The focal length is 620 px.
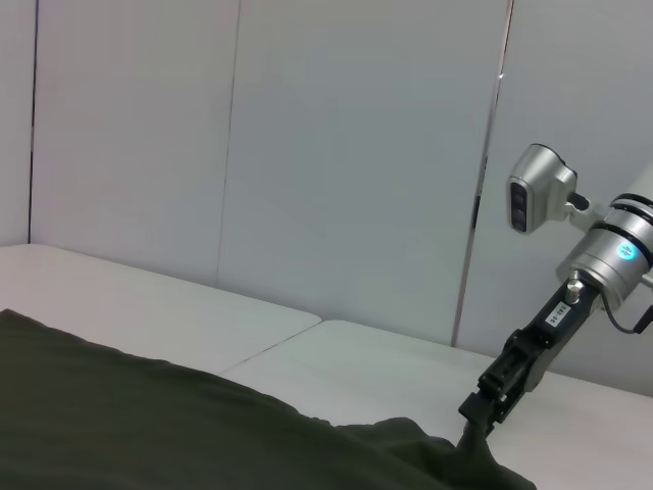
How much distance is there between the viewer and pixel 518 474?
51.7cm

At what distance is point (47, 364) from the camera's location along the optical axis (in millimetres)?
610

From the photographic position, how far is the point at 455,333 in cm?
83.4

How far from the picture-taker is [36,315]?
750mm

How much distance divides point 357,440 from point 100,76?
0.772 m

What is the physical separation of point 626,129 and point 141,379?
1.986ft

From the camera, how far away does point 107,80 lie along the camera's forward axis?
3.317ft

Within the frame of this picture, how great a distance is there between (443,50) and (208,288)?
486 millimetres

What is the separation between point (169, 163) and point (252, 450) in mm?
600

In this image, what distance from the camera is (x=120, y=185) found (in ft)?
3.369

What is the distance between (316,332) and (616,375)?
370 millimetres

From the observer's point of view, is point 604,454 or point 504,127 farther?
point 504,127

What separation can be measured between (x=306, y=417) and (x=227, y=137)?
0.517 metres

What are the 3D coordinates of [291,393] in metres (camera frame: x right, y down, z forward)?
(-0.028, 0.144, 0.619)

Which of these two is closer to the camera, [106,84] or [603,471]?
[603,471]

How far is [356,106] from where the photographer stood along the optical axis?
85.6 centimetres

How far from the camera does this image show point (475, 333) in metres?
0.824

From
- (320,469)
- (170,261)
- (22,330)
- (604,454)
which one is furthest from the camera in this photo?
(170,261)

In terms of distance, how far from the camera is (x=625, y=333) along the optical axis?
29.59 inches

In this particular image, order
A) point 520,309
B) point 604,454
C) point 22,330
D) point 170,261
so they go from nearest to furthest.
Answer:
point 604,454
point 22,330
point 520,309
point 170,261

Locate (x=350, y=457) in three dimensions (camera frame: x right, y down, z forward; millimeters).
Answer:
(24, 164, 491)

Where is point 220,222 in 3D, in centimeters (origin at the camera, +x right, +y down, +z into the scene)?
(-15.3, -4.2, 96.1)

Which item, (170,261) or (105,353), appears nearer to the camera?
(105,353)
